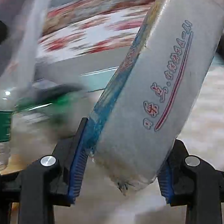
How far does pixel (148, 211) lie from the point of view of this shot? Use inches. Number only.
6.6
depth of the white tissue pack at (158, 83)
Use inches. Number only.
3.1
depth of the green can at (58, 102)
Use inches. Number only.
9.0
Could you check which is nearer to the camera, pixel (54, 33) or the patterned table at (216, 128)?
patterned table at (216, 128)
From where this photo was taken, how far away is pixel (208, 116)? Use inches. Number only.
9.3
